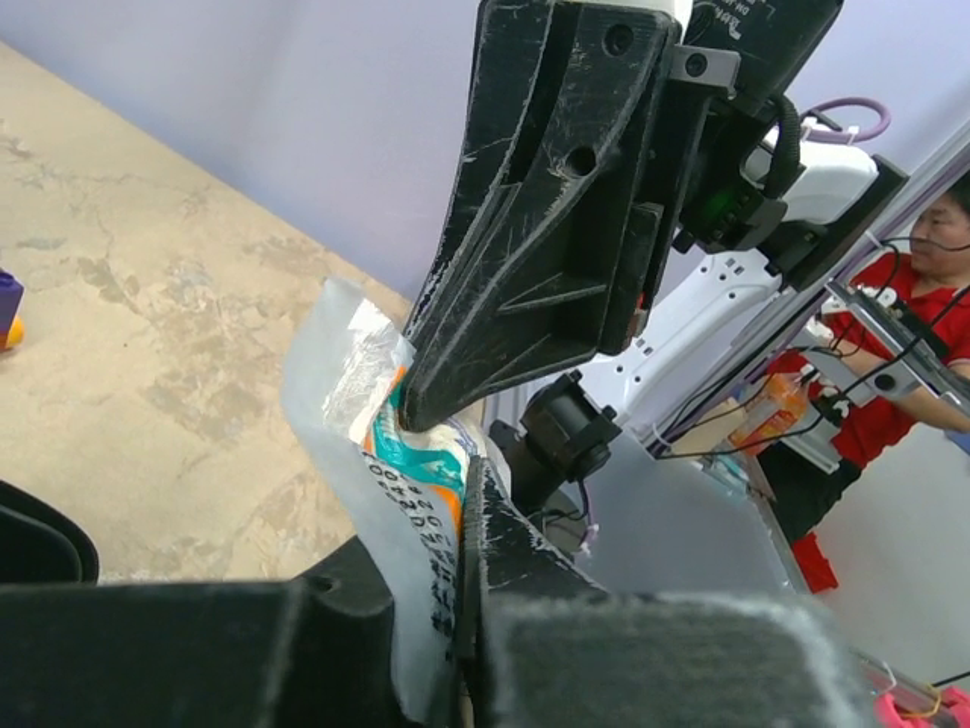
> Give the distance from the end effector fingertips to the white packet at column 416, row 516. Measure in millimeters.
49 mm
